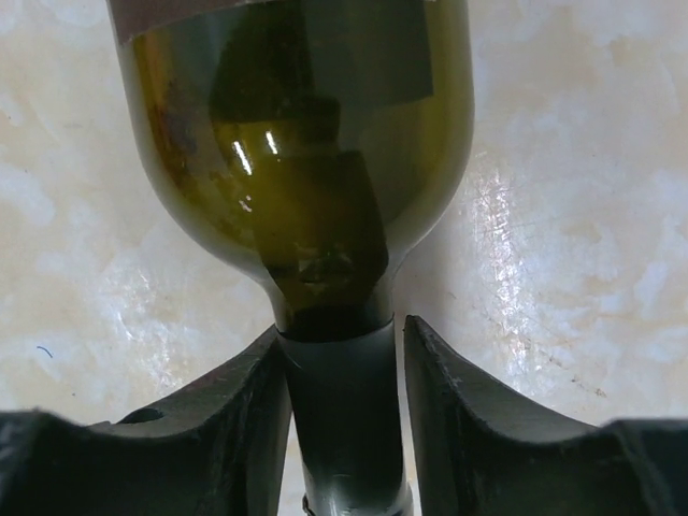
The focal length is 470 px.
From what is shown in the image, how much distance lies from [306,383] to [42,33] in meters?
0.139

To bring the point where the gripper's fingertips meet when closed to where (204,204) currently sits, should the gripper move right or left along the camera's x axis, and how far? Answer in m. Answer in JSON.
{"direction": "left", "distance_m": 0.030}

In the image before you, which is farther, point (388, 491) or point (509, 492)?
point (388, 491)

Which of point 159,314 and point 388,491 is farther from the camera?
point 159,314

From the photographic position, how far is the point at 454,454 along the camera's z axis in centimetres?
6.9

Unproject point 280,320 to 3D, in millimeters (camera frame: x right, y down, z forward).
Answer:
(-15, 15, 111)

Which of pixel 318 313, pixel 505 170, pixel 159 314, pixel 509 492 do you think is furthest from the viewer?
pixel 159 314

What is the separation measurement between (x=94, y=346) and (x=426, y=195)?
0.459ft

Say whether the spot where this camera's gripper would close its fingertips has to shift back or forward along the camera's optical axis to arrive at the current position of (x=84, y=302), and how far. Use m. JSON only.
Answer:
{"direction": "forward", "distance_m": 0.019}

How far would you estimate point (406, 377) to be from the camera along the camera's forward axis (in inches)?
5.20

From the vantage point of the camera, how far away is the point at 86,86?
152 millimetres

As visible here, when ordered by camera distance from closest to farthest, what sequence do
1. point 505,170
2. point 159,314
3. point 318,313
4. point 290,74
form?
point 290,74 → point 318,313 → point 505,170 → point 159,314

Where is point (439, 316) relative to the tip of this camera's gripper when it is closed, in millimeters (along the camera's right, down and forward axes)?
(29, -2, 5)

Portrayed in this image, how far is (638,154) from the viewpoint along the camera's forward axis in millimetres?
136

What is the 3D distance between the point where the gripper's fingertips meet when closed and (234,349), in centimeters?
4.5

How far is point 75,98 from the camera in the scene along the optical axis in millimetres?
153

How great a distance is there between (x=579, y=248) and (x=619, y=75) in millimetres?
52

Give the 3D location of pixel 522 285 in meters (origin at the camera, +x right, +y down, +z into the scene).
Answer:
(0.058, 0.009, 0.148)

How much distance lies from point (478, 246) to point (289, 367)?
73 millimetres

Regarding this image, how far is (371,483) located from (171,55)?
0.338ft

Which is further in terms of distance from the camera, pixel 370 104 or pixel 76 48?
pixel 76 48

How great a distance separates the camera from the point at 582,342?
14.9 centimetres

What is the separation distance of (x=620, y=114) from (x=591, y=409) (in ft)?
0.316

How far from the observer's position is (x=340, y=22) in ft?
0.252

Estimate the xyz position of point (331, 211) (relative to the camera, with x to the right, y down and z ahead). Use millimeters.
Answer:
(-2, -9, 89)

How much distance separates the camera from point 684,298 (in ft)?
0.467

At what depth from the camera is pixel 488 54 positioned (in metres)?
0.135
